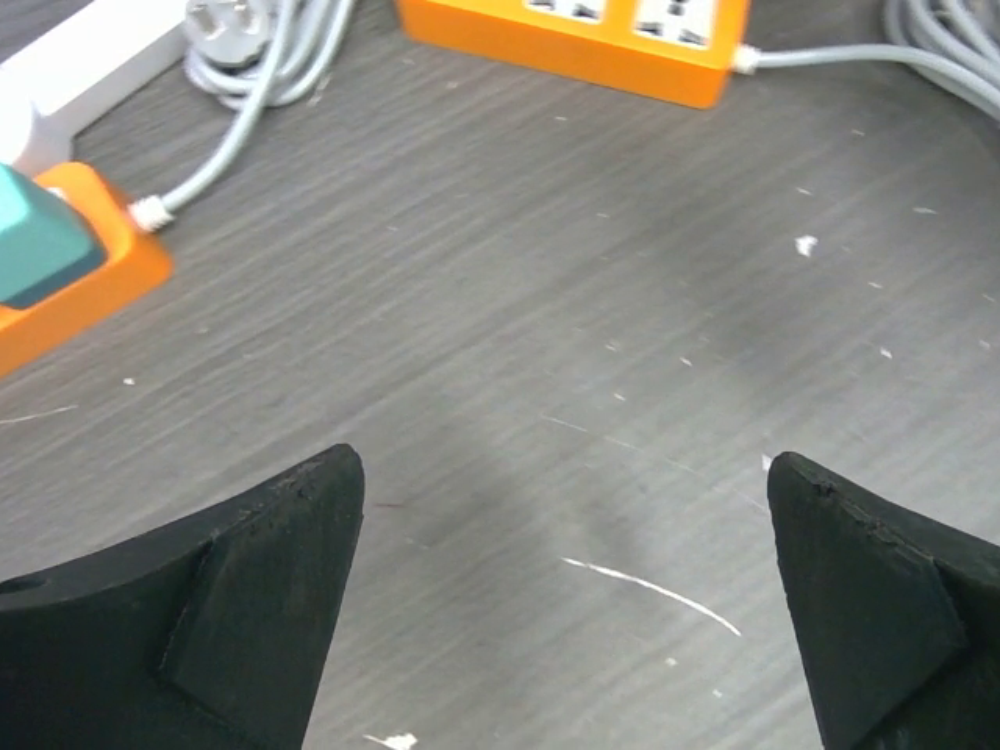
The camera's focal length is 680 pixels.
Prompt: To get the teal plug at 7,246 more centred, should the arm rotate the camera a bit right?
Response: No.

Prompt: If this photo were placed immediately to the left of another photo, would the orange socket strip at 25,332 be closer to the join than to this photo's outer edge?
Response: No.

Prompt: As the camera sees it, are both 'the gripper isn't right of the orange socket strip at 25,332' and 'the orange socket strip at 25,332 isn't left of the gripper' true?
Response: No.

